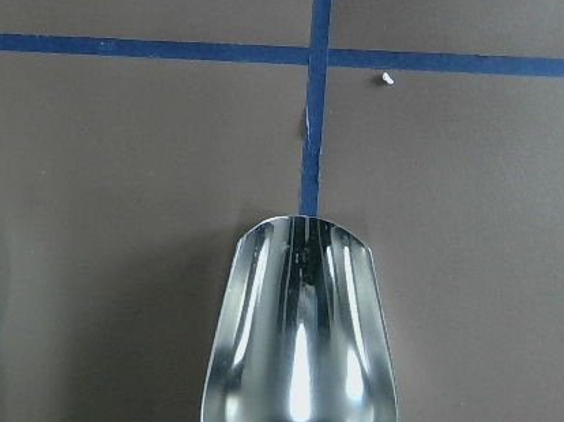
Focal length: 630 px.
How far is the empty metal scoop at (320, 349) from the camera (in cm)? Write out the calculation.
Physical size ≈ 9.3 cm
Edge pixels: (211, 349), (388, 349)
Size in pixels = 388 − 211 = 177 px
Distance from the camera = focal length × physical size / size in pixels = 630 × 9.3 / 177 = 33.1 cm
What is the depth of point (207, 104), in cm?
35.7
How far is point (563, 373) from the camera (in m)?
0.338
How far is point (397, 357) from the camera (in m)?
0.349
